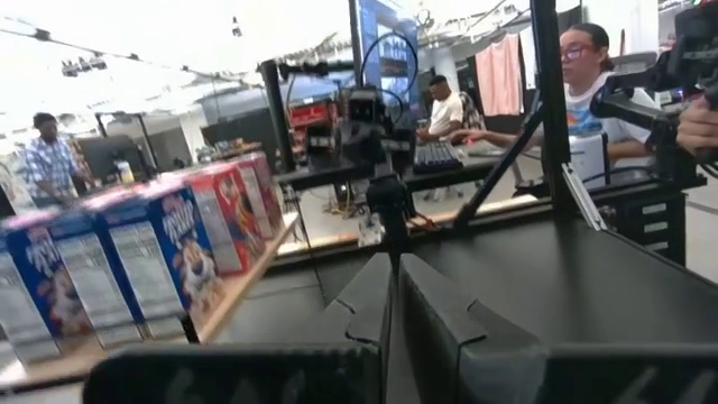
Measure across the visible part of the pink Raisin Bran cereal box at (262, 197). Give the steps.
Actual span ≈ 12.1 cm
Edge pixels: (249, 155), (275, 235)
Apparent span = √((275 − 249)² + (235 − 155)²) = 84 px
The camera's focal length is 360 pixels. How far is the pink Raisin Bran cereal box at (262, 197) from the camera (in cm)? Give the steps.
Depth = focal length × actual span ÷ apparent span = 360 × 12.1 ÷ 84 = 51.9 cm
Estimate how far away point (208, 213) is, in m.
0.396
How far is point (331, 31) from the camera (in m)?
4.294
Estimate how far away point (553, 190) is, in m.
0.753
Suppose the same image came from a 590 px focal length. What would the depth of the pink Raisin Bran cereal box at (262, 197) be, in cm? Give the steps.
Depth = focal length × actual span ÷ apparent span = 590 × 12.1 ÷ 84 = 85.0 cm
